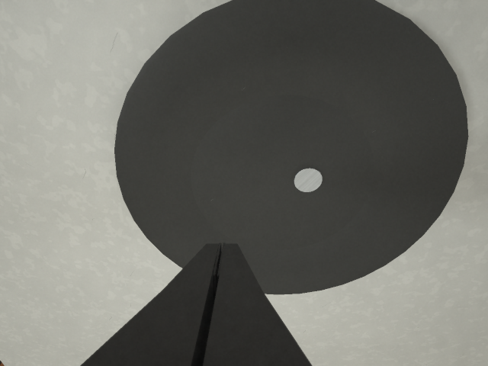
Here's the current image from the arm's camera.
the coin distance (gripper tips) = 0.107 m.
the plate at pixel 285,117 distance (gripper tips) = 0.103 m.
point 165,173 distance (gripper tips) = 0.103 m.
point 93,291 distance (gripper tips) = 0.266 m.
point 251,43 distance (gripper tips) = 0.113 m.
